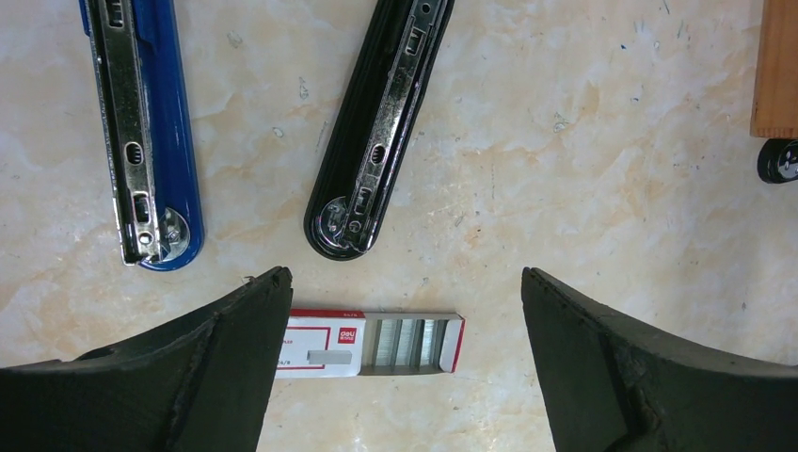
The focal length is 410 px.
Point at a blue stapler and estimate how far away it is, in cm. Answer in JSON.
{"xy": [131, 25], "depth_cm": 16.0}
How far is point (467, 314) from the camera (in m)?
0.268
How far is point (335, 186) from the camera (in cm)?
21.3
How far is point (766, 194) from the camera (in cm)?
31.5
